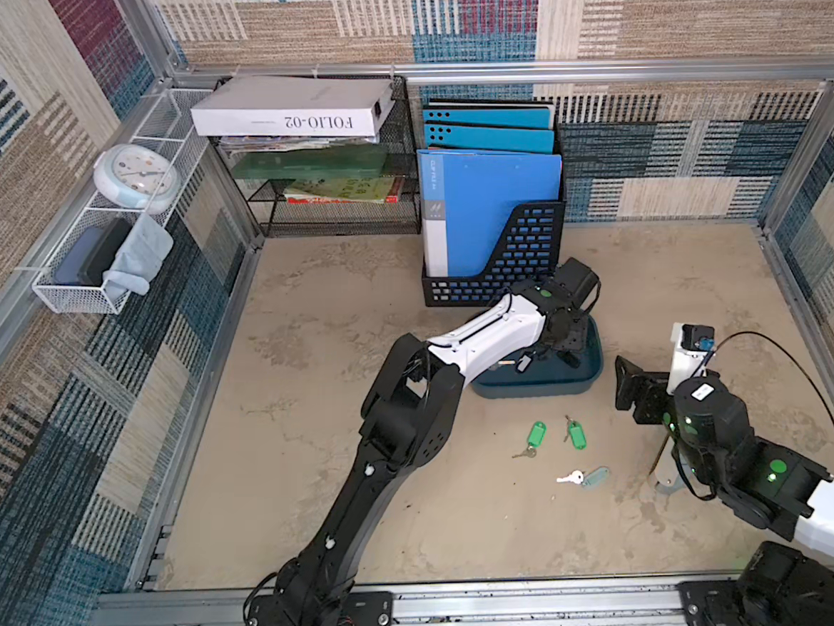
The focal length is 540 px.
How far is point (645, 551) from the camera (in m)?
0.815
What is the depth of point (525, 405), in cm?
96.2
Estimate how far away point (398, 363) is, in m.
0.608
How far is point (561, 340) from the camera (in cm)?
91.2
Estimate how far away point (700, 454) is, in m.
0.591
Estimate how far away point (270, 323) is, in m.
1.085
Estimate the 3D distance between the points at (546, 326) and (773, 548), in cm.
40.0
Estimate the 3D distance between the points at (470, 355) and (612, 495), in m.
0.410
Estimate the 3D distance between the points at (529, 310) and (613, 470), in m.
0.350
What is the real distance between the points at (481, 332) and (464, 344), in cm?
3.2
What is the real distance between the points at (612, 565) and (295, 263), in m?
0.851
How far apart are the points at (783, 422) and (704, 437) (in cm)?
45.9
